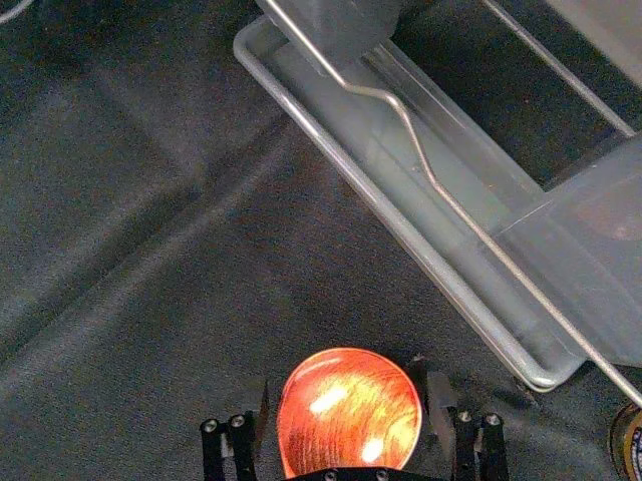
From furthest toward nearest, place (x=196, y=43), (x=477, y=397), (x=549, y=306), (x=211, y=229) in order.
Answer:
(x=196, y=43), (x=211, y=229), (x=477, y=397), (x=549, y=306)

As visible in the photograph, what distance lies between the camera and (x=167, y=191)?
220 millimetres

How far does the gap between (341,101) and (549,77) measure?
12.0cm

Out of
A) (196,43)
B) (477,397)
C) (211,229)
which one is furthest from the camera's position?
(196,43)

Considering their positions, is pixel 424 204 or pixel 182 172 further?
pixel 182 172

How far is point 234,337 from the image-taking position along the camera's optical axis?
20.2 cm

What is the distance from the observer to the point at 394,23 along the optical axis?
16.8 centimetres

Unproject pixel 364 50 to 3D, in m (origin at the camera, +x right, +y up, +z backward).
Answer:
(0.019, 0.082, -0.169)

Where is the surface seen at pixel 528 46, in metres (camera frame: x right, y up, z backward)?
(0.120, 0.113, -0.226)

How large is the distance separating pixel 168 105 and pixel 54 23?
0.301 ft

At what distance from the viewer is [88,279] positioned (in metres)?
0.212

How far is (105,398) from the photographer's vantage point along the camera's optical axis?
198 millimetres

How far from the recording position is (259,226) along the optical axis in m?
0.212

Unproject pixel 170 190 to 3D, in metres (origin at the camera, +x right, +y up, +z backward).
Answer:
(-0.084, 0.028, -0.220)

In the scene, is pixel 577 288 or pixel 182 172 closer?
pixel 577 288

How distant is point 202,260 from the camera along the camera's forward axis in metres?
0.210

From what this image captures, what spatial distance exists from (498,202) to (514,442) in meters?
0.116

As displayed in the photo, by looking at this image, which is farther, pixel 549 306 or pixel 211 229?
pixel 211 229

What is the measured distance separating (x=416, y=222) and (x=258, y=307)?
9.1 centimetres

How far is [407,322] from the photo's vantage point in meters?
0.197

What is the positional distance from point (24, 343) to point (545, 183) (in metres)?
0.290

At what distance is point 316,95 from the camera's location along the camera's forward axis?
0.693 feet

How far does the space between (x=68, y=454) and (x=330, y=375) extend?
139 mm
